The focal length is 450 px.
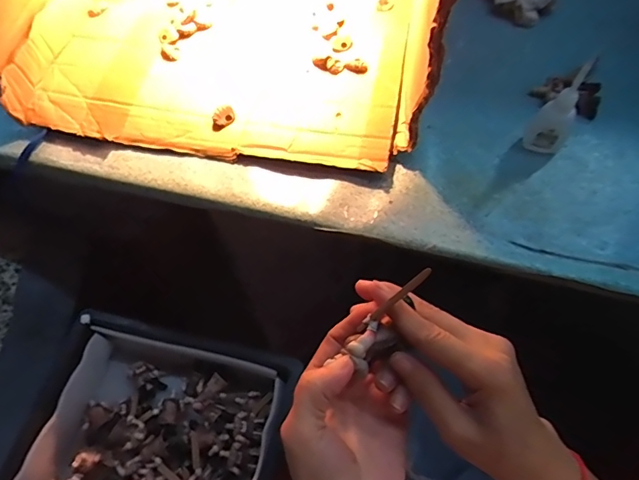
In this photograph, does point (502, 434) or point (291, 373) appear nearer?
point (502, 434)

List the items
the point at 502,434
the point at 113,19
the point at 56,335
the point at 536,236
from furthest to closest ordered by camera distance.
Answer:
the point at 56,335
the point at 113,19
the point at 536,236
the point at 502,434

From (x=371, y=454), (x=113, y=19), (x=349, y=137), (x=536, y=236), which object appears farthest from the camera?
(x=113, y=19)

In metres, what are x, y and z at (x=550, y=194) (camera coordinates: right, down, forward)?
(0.203, -0.040, 0.396)

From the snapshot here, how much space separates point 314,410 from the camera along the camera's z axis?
0.231m

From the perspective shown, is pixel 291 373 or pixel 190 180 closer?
pixel 190 180

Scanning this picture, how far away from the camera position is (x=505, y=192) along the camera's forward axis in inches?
15.69

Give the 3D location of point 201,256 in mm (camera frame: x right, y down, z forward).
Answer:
(-195, 27, 751)

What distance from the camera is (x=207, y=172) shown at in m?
0.427

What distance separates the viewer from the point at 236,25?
0.483m

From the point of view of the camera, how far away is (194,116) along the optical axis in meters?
0.443

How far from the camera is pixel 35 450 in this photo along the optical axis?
1.779ft

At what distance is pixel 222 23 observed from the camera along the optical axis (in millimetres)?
483

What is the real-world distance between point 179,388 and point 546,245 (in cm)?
48.9

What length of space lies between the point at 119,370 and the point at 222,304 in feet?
0.601

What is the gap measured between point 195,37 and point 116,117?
12.2 centimetres

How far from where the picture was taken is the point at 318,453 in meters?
0.228

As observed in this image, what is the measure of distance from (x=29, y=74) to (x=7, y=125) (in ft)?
0.197

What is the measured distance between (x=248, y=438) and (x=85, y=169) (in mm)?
367

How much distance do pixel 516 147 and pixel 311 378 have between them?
0.299 m

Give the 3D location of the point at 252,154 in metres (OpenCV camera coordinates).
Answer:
(-0.063, -0.080, 0.422)

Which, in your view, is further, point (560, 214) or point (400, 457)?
point (560, 214)

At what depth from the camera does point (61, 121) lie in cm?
44.5
